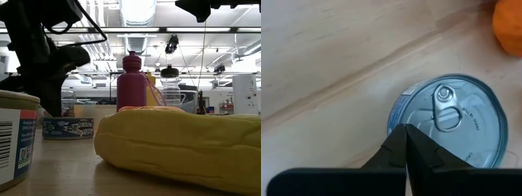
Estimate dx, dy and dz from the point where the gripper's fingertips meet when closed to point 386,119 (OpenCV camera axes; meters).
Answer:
(-0.012, -0.003, 0.030)

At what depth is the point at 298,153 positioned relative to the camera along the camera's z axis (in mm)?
126

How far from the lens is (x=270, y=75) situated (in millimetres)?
120

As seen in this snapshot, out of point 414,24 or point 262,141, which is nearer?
point 262,141

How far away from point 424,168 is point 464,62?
11.7 cm

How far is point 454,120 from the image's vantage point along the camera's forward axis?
0.118 m

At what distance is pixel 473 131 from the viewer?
12.1 cm

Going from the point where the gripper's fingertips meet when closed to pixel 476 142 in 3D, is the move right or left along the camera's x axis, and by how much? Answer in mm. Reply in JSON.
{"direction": "right", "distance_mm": 50}

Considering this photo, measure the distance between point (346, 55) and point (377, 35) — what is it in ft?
0.093

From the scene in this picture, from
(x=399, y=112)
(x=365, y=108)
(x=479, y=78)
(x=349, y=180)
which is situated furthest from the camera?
(x=479, y=78)

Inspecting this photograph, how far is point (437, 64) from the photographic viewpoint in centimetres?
14.7

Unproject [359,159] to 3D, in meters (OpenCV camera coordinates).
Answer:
(-0.025, 0.048, 0.136)

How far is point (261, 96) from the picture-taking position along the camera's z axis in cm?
11.9

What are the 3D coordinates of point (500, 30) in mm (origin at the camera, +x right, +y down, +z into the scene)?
(88, -55, 143)

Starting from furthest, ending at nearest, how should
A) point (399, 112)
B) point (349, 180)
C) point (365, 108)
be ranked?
point (365, 108) > point (399, 112) > point (349, 180)

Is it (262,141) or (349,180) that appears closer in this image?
(349,180)

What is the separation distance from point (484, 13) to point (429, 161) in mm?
150

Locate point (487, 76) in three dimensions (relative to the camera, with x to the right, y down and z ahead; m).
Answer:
(0.086, -0.019, 0.159)

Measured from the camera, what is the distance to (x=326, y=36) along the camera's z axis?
0.127 metres

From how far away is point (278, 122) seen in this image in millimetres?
122

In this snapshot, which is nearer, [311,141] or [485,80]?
[311,141]

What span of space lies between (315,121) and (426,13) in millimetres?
121

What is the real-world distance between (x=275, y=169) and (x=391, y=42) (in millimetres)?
126

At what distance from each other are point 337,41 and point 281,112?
6.5cm

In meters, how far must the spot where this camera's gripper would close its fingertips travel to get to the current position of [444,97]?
0.033

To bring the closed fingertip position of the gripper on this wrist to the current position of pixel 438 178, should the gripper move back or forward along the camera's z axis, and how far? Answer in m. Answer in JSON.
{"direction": "back", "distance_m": 0.057}

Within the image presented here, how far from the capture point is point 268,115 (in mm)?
121
